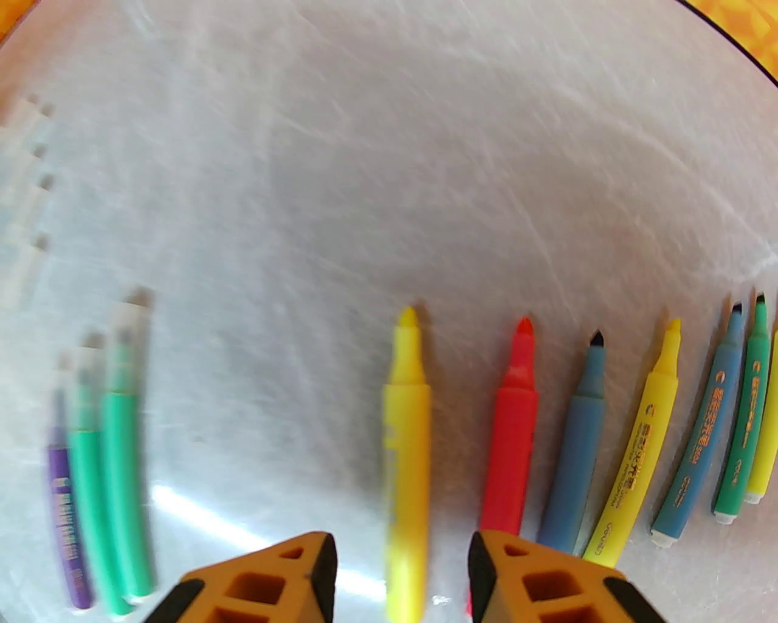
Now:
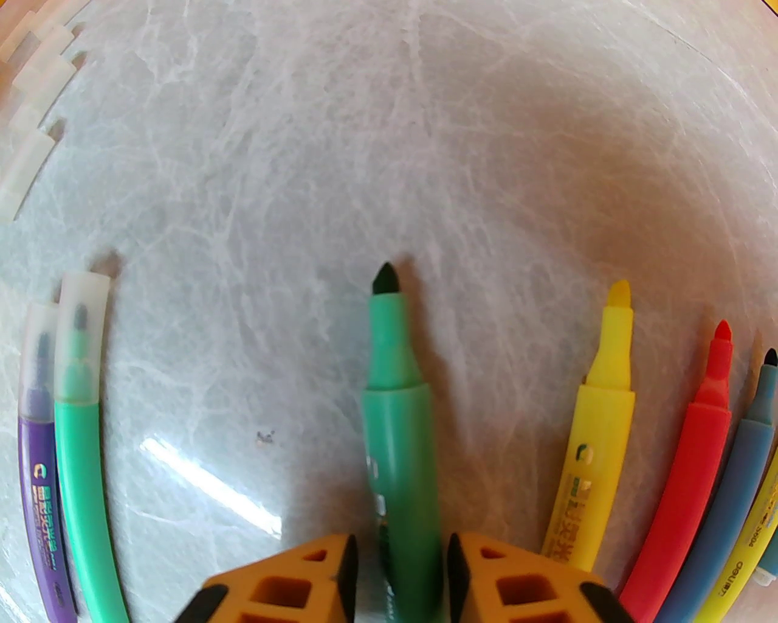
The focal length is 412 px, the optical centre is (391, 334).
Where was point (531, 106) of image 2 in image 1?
[344, 187]
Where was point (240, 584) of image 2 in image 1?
on the gripper
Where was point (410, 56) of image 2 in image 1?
[259, 168]
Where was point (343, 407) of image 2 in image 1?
[236, 415]
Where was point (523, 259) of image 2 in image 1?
[338, 304]
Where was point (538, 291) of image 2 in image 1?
[350, 324]
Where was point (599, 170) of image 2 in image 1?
[398, 224]
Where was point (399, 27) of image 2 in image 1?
[251, 143]
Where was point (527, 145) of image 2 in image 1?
[339, 220]
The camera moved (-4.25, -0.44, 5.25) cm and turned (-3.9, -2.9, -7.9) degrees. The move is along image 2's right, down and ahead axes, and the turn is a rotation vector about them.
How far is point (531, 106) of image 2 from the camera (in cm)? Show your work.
Match in image 1: (344, 187)
Lens distortion: too large to triangulate
Estimated depth ≈ 9.9 cm
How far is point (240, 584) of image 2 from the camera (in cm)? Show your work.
Match in image 1: it moves with the camera, so can't triangulate
Estimated depth ≈ 6.3 cm
